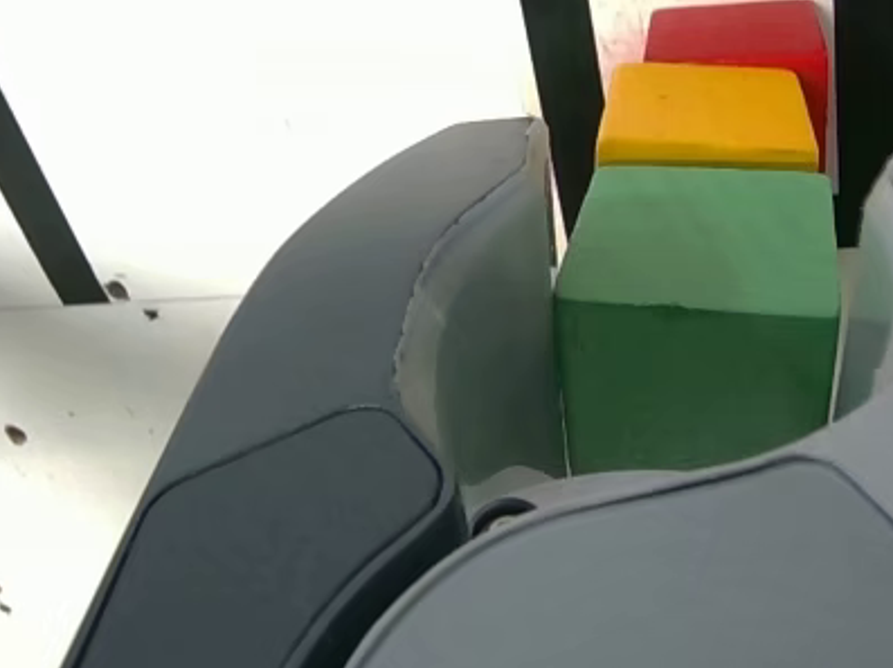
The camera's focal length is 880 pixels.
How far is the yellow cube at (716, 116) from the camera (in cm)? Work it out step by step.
True span ≈ 3.8 cm
Edges: (604, 113), (811, 119)
Span in pixels = sqrt((811 - 604)^2 + (119 - 113)^2) = 207 px
Distance = focal length * true span / span in pixels = 880 * 3.8 / 207 = 16.2 cm
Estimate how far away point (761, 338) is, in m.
0.118
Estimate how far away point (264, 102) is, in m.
0.262
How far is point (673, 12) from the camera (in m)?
0.223
